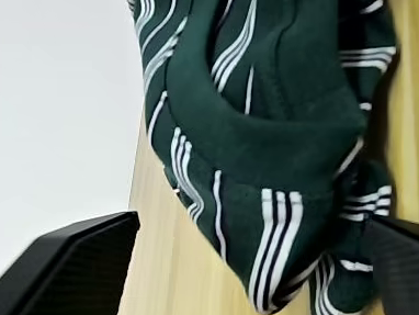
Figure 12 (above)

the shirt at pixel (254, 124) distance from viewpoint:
11.3cm
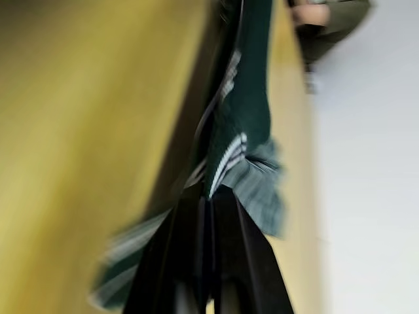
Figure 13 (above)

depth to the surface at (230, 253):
5.9cm
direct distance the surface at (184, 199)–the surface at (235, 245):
2.5cm
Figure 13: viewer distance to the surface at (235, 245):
6.0cm
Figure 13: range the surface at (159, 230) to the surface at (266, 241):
3.5cm
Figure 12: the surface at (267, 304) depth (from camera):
10.8cm
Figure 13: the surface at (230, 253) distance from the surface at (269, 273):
1.2cm
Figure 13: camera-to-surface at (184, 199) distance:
7.4cm
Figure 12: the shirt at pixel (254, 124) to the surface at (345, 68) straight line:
4.4cm
